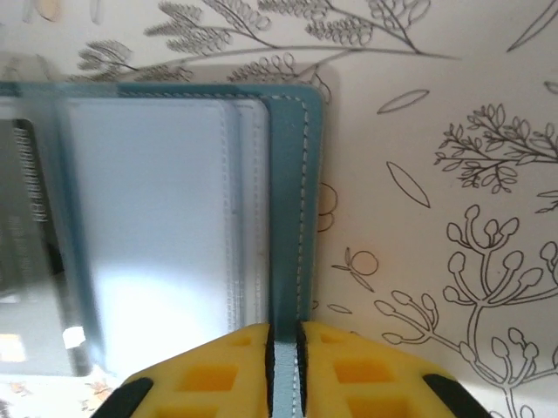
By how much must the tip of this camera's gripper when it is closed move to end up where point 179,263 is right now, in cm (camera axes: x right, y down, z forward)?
(-3.2, -1.9, 0.8)

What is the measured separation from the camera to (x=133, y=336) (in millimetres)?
116

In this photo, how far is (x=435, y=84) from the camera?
71 millimetres

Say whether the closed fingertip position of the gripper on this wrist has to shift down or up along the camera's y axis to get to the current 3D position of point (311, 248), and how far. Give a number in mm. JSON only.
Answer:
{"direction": "up", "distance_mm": 25}

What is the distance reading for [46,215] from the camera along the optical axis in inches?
4.31

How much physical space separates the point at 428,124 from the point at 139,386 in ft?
0.256

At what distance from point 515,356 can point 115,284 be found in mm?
116

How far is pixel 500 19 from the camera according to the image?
2.54 inches

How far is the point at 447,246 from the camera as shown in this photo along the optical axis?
79 mm

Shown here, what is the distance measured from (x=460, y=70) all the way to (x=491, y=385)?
0.249 feet

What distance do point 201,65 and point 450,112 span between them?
0.201ft

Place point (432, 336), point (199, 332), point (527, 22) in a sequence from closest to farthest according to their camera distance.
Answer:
point (527, 22)
point (432, 336)
point (199, 332)

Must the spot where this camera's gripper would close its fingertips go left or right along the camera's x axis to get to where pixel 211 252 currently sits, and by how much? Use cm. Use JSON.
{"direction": "left", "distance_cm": 2.1}

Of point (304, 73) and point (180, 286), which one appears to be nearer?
point (304, 73)

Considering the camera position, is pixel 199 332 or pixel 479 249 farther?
pixel 199 332

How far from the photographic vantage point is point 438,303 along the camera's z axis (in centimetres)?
8.4

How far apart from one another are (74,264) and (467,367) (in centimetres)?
12.3

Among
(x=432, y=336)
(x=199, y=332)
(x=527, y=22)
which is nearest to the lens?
(x=527, y=22)

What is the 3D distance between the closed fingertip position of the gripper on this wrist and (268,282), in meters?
0.016

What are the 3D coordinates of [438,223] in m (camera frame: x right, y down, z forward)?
(0.036, 0.003, 0.079)

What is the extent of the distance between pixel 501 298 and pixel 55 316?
0.453 feet

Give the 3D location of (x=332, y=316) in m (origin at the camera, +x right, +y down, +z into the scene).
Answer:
(0.014, 0.030, 0.095)

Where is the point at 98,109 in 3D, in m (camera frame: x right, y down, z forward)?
(-0.052, -0.028, 0.095)

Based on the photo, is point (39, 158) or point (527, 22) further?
point (39, 158)

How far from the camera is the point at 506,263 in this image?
7.6cm

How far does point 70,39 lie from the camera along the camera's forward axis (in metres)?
0.101

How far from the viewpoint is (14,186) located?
10.6 centimetres
